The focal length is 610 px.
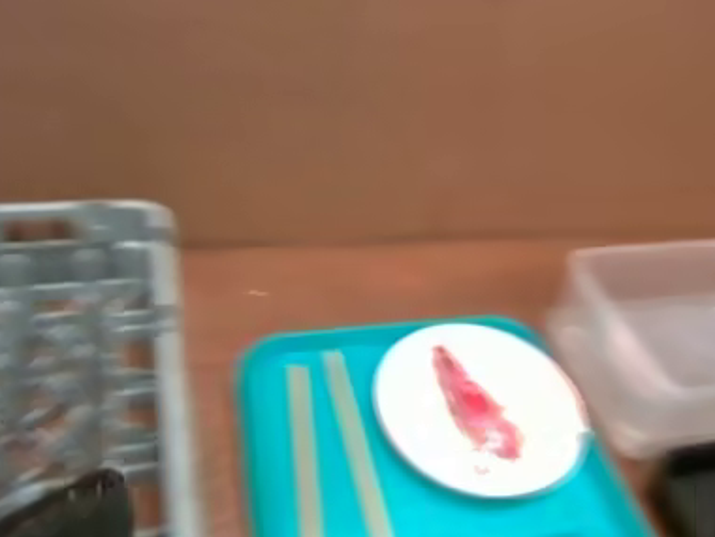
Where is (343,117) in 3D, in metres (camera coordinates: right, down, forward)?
(-0.012, -0.150, 0.619)

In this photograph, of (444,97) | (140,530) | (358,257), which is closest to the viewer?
(140,530)

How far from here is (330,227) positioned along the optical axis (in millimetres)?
709

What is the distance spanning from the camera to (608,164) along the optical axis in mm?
731

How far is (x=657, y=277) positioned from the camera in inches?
26.19

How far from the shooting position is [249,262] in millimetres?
680

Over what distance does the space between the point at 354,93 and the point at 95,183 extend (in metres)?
0.263

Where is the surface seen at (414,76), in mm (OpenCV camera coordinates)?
(58, -188, 603)

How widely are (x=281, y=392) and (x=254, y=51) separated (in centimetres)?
30.2

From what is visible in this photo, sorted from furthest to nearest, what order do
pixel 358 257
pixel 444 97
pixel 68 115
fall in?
pixel 358 257, pixel 444 97, pixel 68 115

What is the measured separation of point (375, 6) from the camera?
1.802ft

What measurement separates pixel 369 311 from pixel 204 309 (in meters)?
0.164

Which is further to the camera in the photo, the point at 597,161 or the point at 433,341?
the point at 597,161

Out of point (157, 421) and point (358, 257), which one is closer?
point (157, 421)

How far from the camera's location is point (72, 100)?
1.828 ft

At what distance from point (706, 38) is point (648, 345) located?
0.345 meters

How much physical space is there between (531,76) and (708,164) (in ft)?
1.053

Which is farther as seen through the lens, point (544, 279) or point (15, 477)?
point (544, 279)

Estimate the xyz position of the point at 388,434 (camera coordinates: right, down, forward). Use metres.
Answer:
(0.027, 0.138, 0.508)

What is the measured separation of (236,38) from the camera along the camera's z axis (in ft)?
1.794

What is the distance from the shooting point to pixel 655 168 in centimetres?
75.2

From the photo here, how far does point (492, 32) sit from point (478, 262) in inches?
10.41

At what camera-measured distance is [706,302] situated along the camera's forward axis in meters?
0.712
